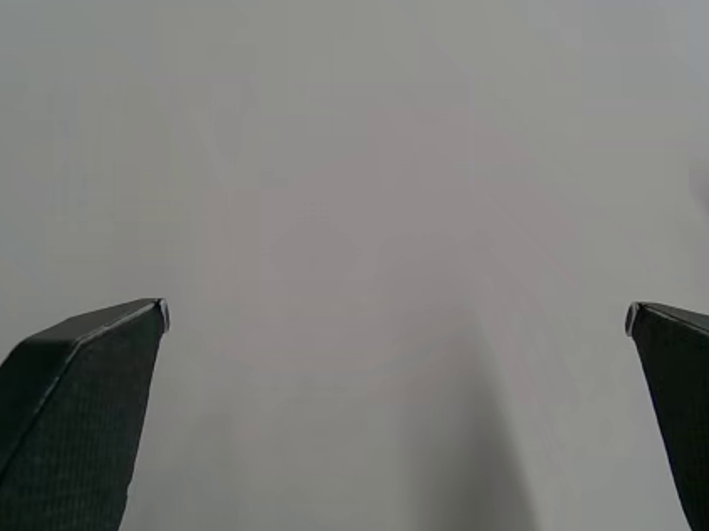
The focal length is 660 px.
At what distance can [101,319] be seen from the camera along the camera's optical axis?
0.274 feet

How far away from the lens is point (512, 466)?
0.407ft

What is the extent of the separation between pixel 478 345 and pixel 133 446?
77mm

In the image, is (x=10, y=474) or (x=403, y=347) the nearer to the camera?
(x=10, y=474)

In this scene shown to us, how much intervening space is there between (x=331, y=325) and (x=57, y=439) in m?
0.07

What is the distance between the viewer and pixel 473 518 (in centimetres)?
11.6

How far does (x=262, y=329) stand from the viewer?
13.0 centimetres

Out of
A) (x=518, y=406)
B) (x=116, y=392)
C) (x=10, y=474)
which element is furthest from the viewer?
(x=518, y=406)

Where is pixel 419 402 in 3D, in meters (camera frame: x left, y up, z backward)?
(-0.013, -0.027, -0.129)

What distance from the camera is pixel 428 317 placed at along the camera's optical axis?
14.2 centimetres

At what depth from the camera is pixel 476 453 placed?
0.407ft

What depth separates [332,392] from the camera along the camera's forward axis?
0.412 feet

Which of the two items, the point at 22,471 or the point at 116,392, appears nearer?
the point at 22,471

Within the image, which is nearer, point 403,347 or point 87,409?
point 87,409

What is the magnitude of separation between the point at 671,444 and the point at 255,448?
0.07 metres

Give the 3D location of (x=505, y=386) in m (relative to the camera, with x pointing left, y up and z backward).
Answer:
(-0.031, -0.025, -0.135)

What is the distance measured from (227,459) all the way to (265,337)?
26 millimetres

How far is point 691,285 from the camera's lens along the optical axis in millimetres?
167

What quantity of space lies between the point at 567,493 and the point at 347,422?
43mm

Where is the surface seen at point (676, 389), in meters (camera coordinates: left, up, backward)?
(-0.042, -0.016, -0.086)

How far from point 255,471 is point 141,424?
2.8cm

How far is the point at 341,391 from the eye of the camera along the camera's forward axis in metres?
0.13

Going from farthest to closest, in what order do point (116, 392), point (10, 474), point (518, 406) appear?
point (518, 406) > point (116, 392) > point (10, 474)
